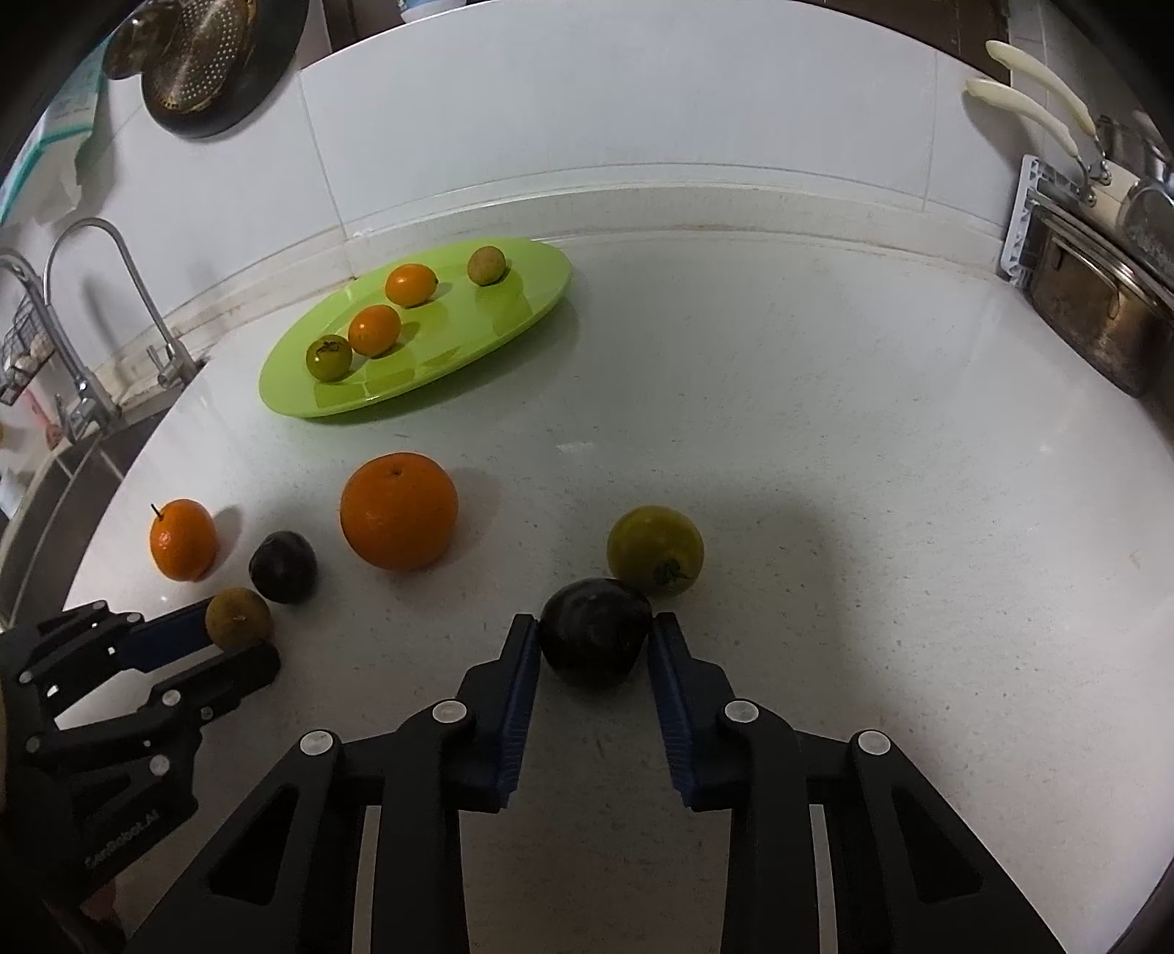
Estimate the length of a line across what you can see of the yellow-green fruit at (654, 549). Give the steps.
Physical size: about 2.8 cm
Edge pixels: (613, 525), (698, 575)
Size in the image = sqrt((698 - 613)^2 + (575 - 525)^2) = 99 px
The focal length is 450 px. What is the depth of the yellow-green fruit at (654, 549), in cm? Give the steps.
Distance = focal length * physical size / size in the image = 450 * 2.8 / 99 = 12.7 cm
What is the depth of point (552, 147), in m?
0.29
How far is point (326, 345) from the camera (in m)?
0.22
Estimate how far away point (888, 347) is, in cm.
21.3
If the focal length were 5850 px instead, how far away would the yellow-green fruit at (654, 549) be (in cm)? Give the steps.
Distance = focal length * physical size / size in the image = 5850 * 2.8 / 99 = 165.5 cm
